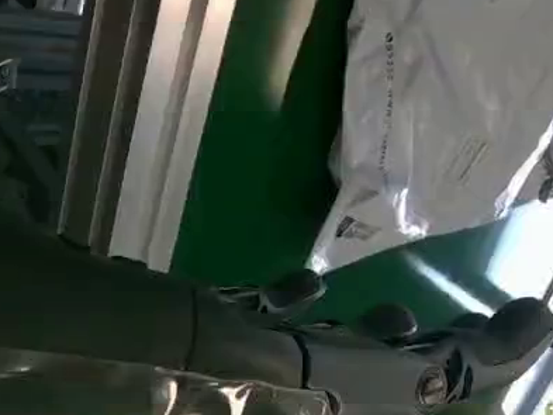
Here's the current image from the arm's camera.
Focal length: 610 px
more distant of the point at 503,168 / the point at 148,190: The point at 503,168
the flat parcel at 473,45 depth: 39 cm
